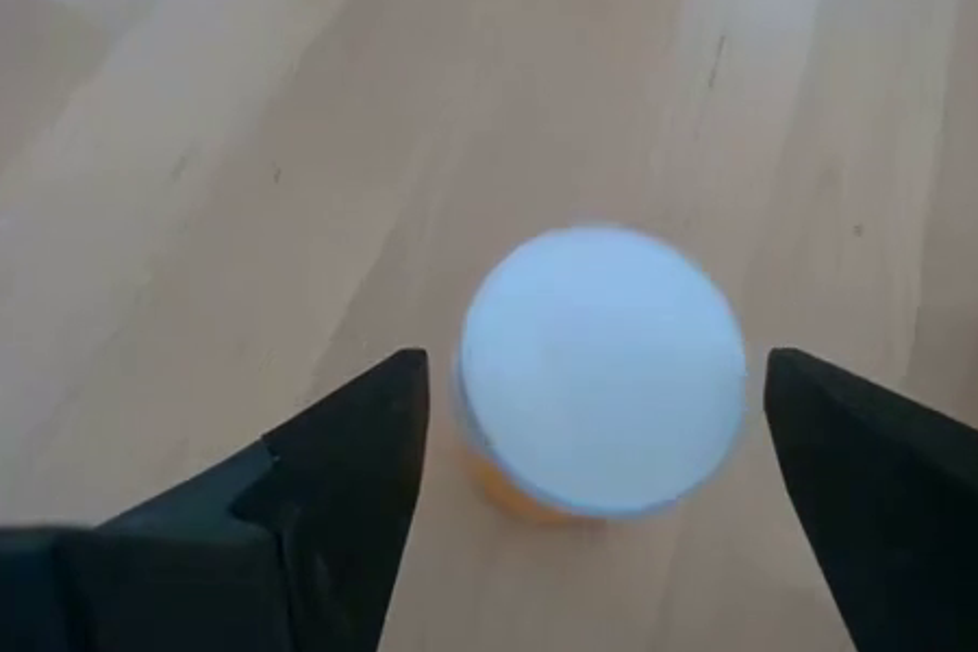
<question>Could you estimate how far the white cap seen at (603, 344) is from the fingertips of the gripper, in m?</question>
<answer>0.009 m</answer>
